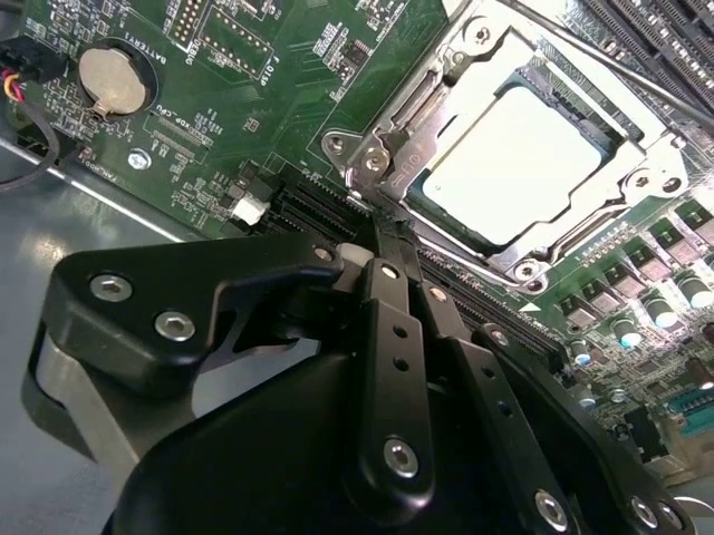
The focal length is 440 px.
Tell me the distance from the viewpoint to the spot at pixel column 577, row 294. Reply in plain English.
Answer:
Seen from the camera, the spot at pixel column 577, row 294 lies at a depth of 0.173 metres.
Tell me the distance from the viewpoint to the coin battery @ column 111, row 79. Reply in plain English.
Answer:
Seen from the camera, the coin battery @ column 111, row 79 lies at a depth of 0.132 metres.
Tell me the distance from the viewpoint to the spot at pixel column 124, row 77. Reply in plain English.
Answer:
Seen from the camera, the spot at pixel column 124, row 77 lies at a depth of 0.131 metres.
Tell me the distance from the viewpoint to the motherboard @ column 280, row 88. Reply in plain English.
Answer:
Seen from the camera, the motherboard @ column 280, row 88 lies at a depth of 0.135 metres.
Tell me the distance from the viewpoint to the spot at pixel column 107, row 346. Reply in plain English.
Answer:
Seen from the camera, the spot at pixel column 107, row 346 lies at a depth of 0.066 metres.
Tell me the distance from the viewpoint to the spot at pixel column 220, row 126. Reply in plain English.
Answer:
Seen from the camera, the spot at pixel column 220, row 126 lies at a depth of 0.144 metres.
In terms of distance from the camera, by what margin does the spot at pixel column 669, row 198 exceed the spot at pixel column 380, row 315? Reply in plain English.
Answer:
The spot at pixel column 669, row 198 sits deeper in the scene than the spot at pixel column 380, row 315, by 0.051 metres.
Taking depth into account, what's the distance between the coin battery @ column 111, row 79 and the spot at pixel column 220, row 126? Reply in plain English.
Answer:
The distance from the coin battery @ column 111, row 79 to the spot at pixel column 220, row 126 is 0.034 metres.
